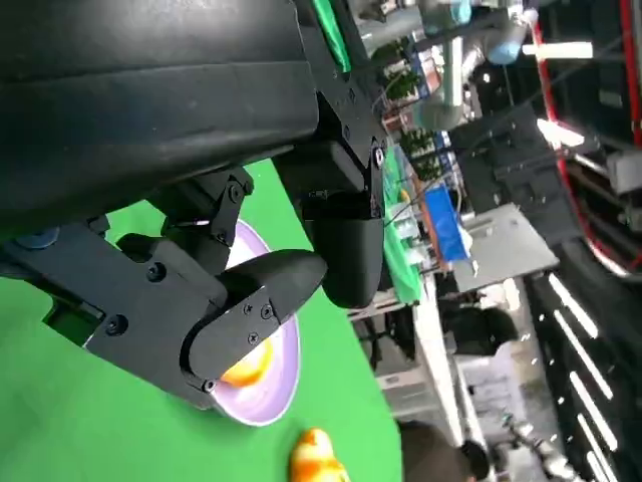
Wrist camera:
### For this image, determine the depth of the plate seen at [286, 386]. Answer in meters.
0.395 metres

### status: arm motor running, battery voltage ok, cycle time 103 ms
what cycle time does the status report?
103 ms

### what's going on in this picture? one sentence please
a black robot gripper hangs over a green table with a pale purple dish holding something orange and yellow, and a cluttered workshop-like space is in the background.

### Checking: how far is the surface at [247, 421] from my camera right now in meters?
0.310 metres

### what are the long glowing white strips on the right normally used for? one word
lighting

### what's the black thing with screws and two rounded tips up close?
it's a robot gripper.

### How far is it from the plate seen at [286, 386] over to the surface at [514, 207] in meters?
1.709 metres

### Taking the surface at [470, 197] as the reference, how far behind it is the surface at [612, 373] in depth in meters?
1.373 metres

